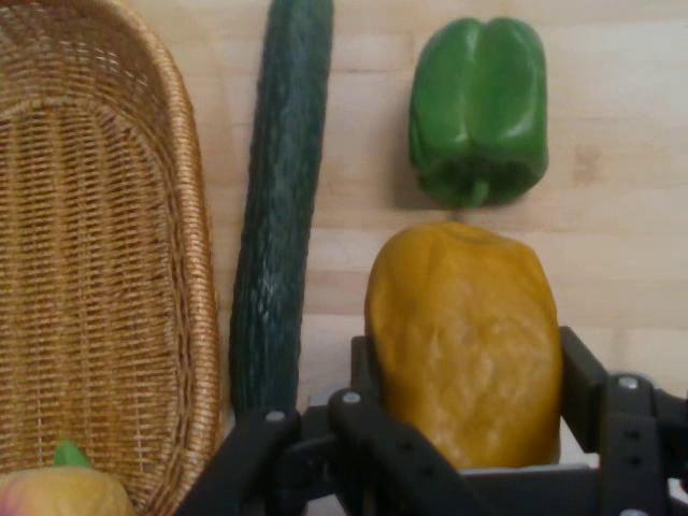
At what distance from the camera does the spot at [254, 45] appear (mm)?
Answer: About 394 mm
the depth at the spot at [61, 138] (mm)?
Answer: About 400 mm
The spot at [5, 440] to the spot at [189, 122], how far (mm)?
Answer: About 205 mm
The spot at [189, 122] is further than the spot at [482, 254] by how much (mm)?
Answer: About 139 mm
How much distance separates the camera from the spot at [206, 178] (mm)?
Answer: About 378 mm
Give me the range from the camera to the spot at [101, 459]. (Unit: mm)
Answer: About 346 mm
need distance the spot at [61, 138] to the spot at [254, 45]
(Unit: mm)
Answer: About 130 mm
